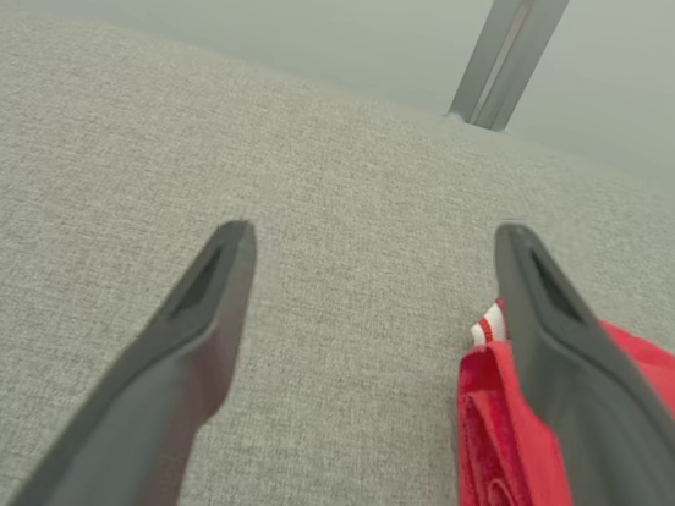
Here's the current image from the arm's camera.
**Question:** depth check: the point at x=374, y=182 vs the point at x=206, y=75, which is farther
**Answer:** the point at x=206, y=75

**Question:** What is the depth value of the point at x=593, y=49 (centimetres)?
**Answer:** about 68.1 centimeters

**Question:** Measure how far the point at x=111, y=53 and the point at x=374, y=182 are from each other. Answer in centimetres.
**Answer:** about 19.1 centimeters

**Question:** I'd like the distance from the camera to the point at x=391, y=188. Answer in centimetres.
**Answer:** about 32.2 centimeters

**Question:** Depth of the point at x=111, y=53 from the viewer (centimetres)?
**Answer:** about 37.2 centimeters

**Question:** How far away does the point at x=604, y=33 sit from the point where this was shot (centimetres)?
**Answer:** about 66.7 centimeters

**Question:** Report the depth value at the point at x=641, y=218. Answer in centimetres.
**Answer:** about 38.3 centimeters

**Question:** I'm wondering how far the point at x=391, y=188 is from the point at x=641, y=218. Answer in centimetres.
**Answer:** about 18.0 centimeters

